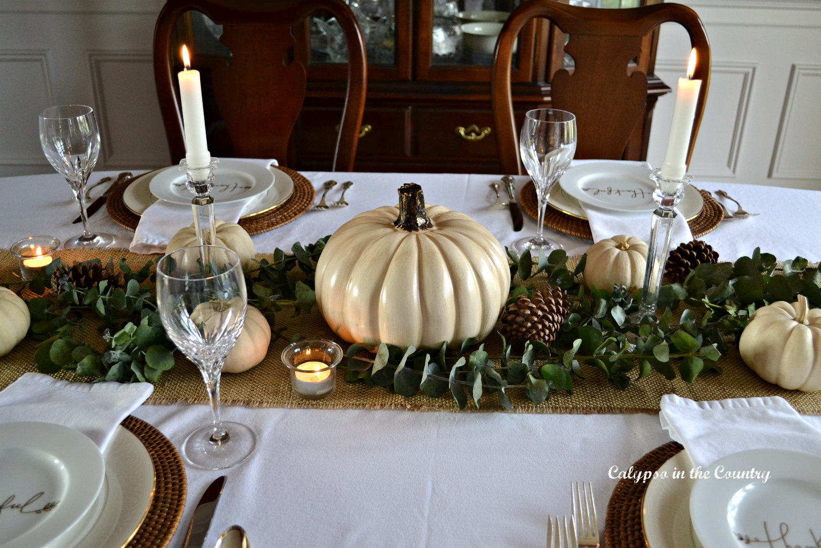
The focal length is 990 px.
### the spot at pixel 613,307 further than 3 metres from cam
no

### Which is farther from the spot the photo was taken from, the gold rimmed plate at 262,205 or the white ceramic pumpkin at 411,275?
gold rimmed plate

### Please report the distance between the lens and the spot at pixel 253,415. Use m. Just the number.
1.08

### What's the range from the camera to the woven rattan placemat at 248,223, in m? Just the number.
1.46

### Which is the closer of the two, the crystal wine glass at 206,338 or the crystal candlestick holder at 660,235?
crystal wine glass

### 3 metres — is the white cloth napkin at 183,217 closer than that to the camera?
yes

